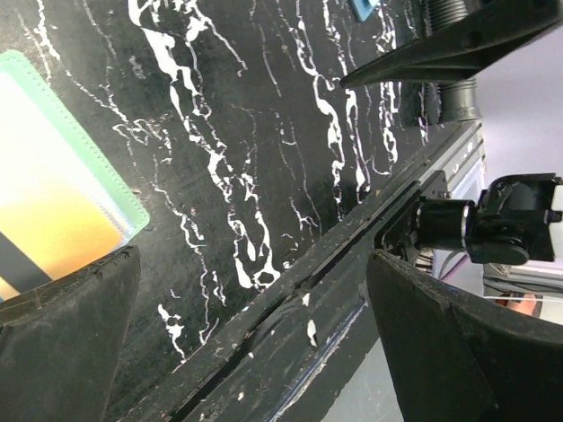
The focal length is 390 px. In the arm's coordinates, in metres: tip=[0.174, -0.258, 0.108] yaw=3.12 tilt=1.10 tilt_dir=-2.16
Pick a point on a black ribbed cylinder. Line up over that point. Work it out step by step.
Black ribbed cylinder: pixel (443, 213)
Going straight down, the gripper lands at: (135, 239)
Gap right in the picture ≈ 0.364 m
Gap up in the picture ≈ 0.007 m
Picture right, in the arm's axes = (cos(yaw), sin(yaw)) = (cos(3.12), sin(3.12)) = (-1.000, 0.022)
Picture up, in the arm's axes = (-sin(yaw), cos(yaw)) = (-0.022, -1.000)
Move = gap right × picture right + gap up × picture up = 0.364 × (-1.000, 0.022) + 0.007 × (-0.022, -1.000) = (-0.364, 0.001) m
Target = tip + move = (0.174, -0.258) + (-0.364, 0.001) = (-0.190, -0.257) m
Distance to move = √((-0.364)² + 0.001²) = 0.364 m
Lined up to begin with (within 0.02 m)? 0.364 ≥ 0.02, so no
